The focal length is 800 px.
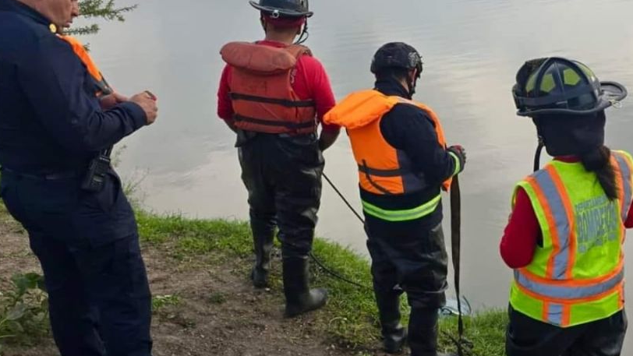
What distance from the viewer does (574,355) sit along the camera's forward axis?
347cm

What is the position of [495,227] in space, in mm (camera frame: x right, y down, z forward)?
(1694, 472, 7524)

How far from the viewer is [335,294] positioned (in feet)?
17.5

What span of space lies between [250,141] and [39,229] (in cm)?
166

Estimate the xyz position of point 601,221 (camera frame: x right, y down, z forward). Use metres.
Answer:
(1.13, 0.17, 3.15)

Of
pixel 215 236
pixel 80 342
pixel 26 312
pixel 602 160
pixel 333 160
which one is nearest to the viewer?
pixel 602 160

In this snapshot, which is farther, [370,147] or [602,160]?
[370,147]

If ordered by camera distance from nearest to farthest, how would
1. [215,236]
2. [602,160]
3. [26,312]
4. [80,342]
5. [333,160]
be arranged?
[602,160] < [80,342] < [26,312] < [215,236] < [333,160]

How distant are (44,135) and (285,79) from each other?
167 centimetres

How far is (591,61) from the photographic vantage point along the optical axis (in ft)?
37.5

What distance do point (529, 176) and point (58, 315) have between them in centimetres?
212

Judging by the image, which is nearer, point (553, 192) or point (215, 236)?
point (553, 192)

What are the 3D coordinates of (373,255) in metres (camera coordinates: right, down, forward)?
(0.30, 0.41, 4.21)

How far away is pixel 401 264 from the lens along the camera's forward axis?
4.05m

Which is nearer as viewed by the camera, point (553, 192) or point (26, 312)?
point (553, 192)

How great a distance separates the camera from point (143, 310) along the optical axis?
132 inches

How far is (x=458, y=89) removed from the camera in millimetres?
10772

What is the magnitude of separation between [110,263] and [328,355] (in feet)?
5.62

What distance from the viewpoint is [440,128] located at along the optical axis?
12.8 ft

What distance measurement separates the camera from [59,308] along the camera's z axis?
11.6 feet

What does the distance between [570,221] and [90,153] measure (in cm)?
189

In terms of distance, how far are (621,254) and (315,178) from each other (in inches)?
74.3

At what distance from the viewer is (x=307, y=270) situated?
194 inches
